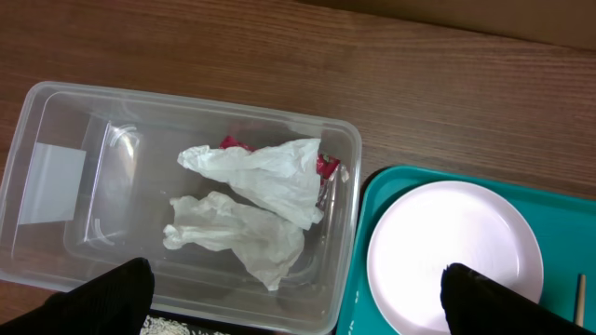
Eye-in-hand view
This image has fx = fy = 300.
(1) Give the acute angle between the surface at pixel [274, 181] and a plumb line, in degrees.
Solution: 88 deg
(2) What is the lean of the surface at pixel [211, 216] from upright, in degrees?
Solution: 77 deg
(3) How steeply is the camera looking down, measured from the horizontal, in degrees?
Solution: 84 deg
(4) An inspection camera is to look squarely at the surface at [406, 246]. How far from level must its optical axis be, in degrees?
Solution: 86 deg
